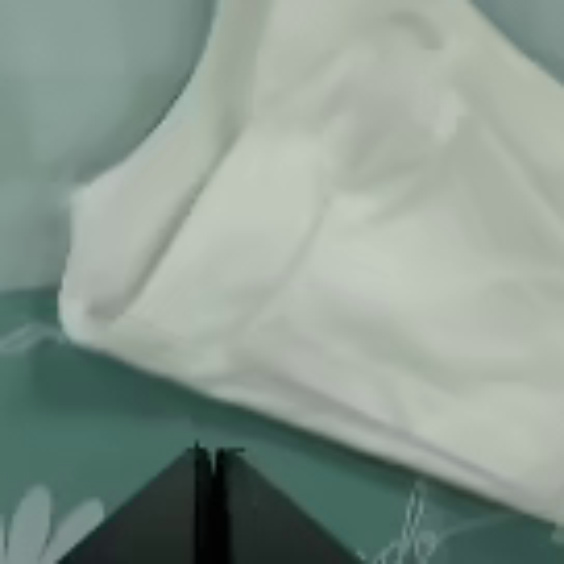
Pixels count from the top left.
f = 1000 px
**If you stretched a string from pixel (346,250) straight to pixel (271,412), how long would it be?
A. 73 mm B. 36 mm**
A.

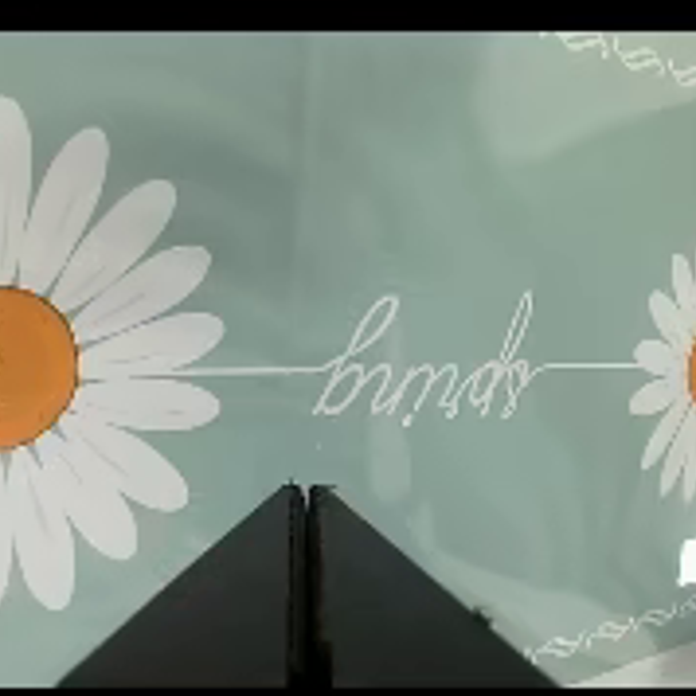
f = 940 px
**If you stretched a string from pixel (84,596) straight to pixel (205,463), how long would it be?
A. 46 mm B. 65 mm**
A.

